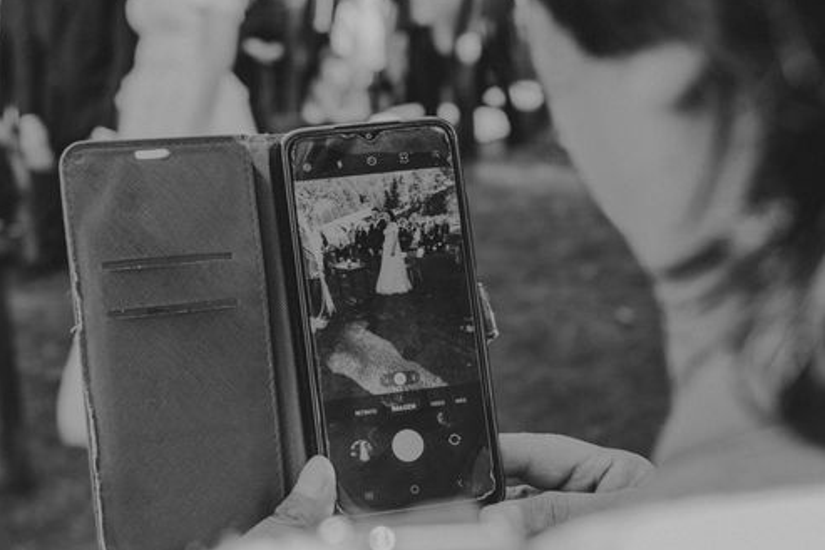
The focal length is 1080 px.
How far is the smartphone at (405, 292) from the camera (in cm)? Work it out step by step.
Edges: (370, 123), (417, 507)
True size across the line of sight ≈ 32.1 cm
Size in pixels = √((417 − 370)² + (507 − 123)²) = 387 px
Depth = focal length × true size / size in pixels = 1080 × 32.1 / 387 = 89.6 cm
